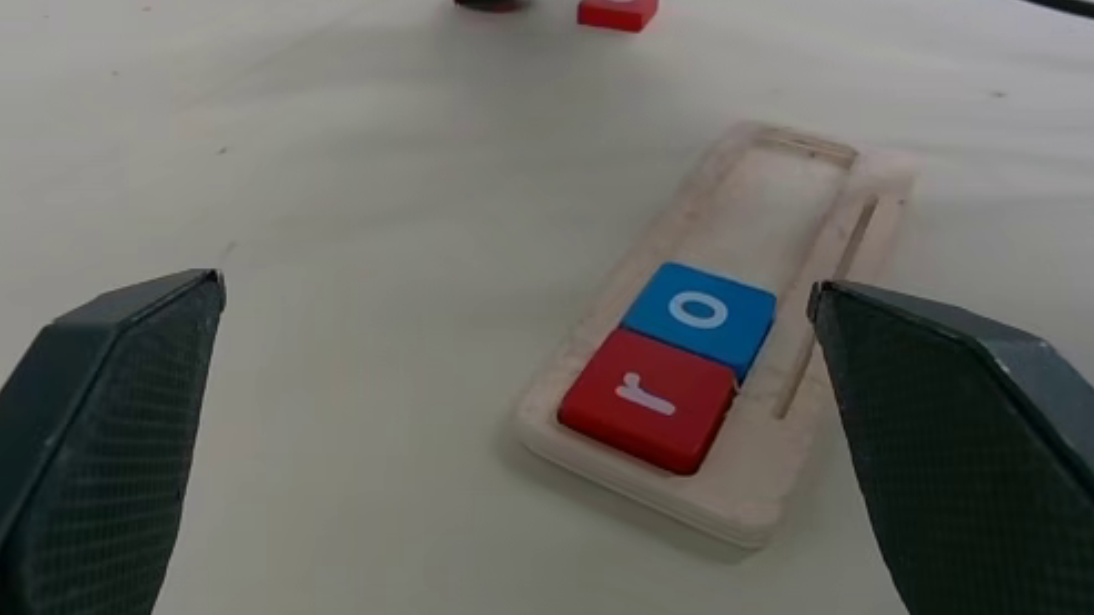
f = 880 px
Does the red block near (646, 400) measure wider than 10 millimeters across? yes
